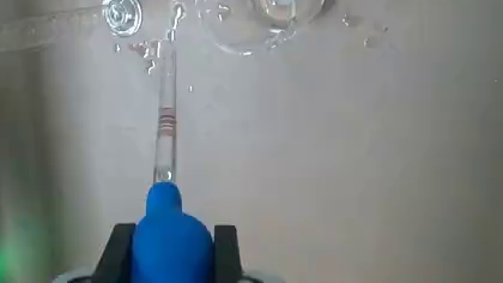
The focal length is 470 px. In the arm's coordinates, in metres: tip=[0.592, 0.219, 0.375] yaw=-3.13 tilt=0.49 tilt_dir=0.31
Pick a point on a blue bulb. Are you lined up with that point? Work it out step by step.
Blue bulb: at (171, 269)
Where the gripper would land: (360, 54)
Offset right in the image ≈ 0.011 m (as if seen from straight overhead; perspective puts the point's pixel left of the landing spot)
Offset up in the image ≈ 0.010 m (as if seen from straight overhead; perspective puts the point's pixel below the landing spot)
Image right, in the arm's axes = (cos(yaw), sin(yaw)) = (cos(-3.13), sin(-3.13)) = (-1.000, -0.012)
Image up, in the arm's axes = (-sin(yaw), cos(yaw)) = (0.012, -1.000)
Move = offset right × image right + offset up × image up = 0.011 × (-1.000, -0.012) + 0.010 × (0.012, -1.000) = (-0.011, -0.010) m
Target = tip + move = (0.592, 0.219) + (-0.011, -0.010) = (0.581, 0.209) m
Length of the move = √((-0.011)² + (-0.010)²) = 0.015 m
Lined up (within 0.02 m)? 0.015 < 0.02, so yes
